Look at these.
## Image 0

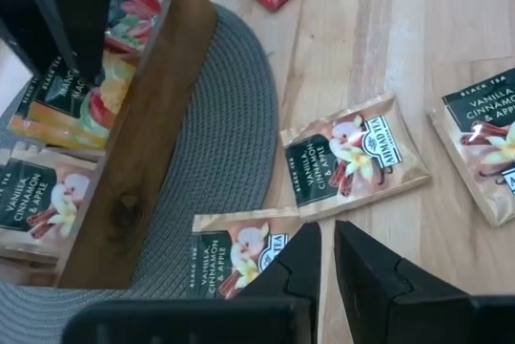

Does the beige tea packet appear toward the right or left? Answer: right
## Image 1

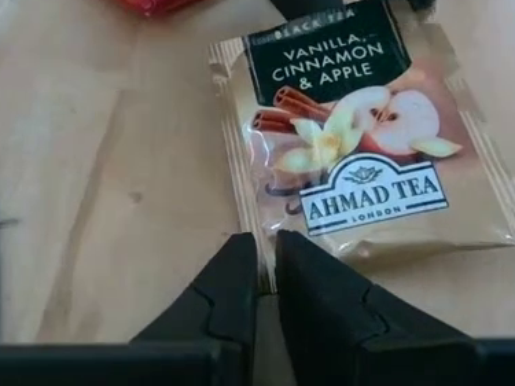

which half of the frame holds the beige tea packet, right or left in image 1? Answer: right
